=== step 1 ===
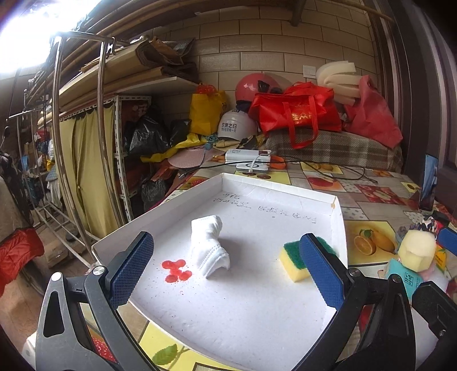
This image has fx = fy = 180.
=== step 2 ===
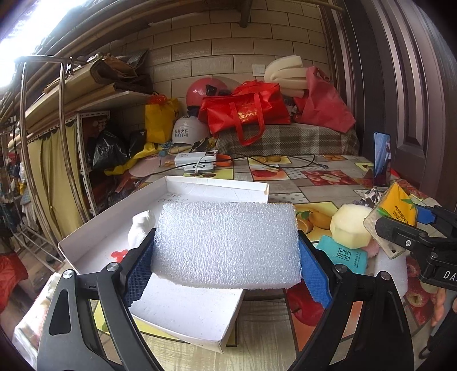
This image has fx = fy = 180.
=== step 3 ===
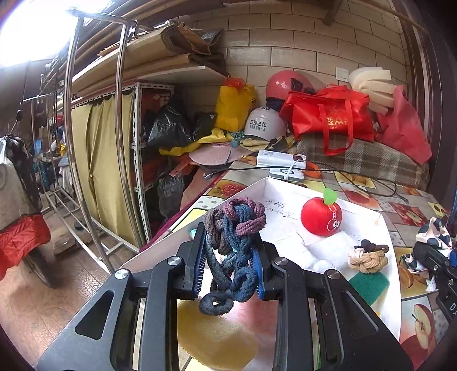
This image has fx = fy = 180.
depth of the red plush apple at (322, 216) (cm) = 22.1
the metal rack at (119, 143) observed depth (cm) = 57.9
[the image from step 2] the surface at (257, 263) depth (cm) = 8.9
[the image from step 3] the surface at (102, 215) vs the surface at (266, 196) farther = surface at (102, 215)
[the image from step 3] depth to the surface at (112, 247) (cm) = 97.6
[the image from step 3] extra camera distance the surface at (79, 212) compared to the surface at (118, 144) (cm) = 63.0
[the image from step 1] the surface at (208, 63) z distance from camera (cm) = 93.1
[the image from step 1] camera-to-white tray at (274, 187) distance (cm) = 33.5
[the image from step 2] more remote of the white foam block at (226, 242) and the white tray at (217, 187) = white tray
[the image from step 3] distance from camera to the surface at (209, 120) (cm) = 80.4
